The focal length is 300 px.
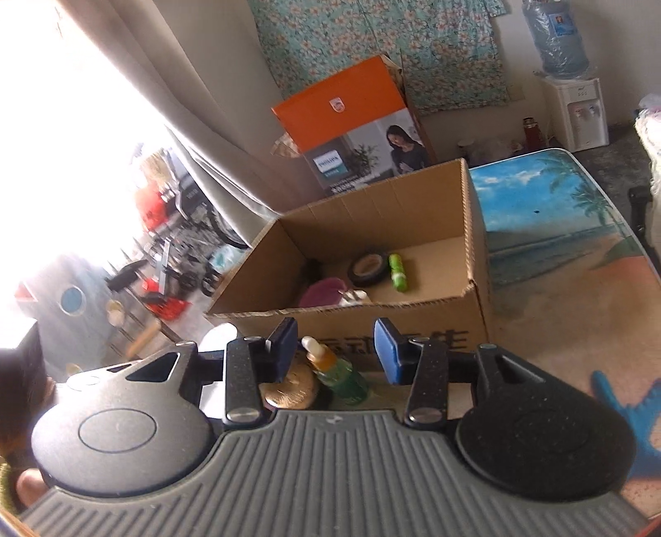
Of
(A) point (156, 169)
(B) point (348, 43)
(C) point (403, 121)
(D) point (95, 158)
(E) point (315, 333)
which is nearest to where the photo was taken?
(E) point (315, 333)

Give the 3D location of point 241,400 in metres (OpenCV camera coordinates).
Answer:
(-0.021, 0.034, 0.062)

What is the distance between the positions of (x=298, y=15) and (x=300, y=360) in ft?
6.077

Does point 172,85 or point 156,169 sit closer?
point 172,85

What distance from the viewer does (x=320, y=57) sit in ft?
5.103

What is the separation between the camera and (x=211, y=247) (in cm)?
197.2

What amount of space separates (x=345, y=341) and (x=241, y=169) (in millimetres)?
1304

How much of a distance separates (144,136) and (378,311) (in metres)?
2.578

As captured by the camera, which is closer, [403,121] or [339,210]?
[339,210]

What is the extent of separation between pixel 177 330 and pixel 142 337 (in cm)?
25.9

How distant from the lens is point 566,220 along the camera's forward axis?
0.335 m

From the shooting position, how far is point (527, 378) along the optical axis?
0.218ft

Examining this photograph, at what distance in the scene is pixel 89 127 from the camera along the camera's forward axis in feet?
5.554

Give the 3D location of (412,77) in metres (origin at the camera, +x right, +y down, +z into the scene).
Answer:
(0.435, -0.967, 1.489)

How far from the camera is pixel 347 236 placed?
51.0 centimetres

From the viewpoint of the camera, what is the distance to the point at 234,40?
4.638 ft

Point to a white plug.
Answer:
(356, 295)

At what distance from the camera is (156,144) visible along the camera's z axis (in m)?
2.239

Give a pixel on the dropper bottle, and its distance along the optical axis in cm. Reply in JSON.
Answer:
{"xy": [339, 374], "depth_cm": 27.6}
